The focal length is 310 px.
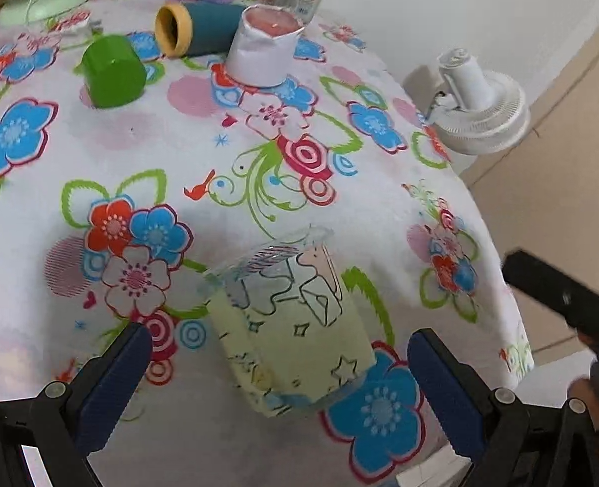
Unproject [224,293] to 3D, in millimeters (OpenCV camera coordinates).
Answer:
(-30, 20, 122)

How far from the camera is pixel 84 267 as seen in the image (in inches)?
5.84

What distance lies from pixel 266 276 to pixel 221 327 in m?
0.04

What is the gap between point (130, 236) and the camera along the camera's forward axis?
16.9cm

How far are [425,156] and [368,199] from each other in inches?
5.66

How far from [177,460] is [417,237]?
0.25 metres

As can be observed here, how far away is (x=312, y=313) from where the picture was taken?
0.12m

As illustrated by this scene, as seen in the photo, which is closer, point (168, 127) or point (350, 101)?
point (168, 127)

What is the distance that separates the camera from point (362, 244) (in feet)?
0.78

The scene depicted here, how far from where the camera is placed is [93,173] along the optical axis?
0.579 ft

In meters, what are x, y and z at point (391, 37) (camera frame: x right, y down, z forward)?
(0.246, -0.520, 0.629)

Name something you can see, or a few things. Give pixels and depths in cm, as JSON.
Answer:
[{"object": "flowered tablecloth", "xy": [25, 239], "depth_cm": 13.7}, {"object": "white cup", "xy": [268, 46], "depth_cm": 24.3}, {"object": "green cup", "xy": [114, 72], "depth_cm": 17.9}, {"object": "teal tube", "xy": [195, 27], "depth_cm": 23.7}, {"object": "white fan", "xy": [482, 109], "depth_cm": 62.7}]

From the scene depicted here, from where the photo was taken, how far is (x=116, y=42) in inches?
7.06

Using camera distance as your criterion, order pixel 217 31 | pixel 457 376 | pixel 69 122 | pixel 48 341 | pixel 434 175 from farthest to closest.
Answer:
pixel 434 175, pixel 217 31, pixel 69 122, pixel 48 341, pixel 457 376

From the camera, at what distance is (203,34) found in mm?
249

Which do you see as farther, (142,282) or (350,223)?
(350,223)

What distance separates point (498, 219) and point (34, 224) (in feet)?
4.61

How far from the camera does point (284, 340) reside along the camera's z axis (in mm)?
116
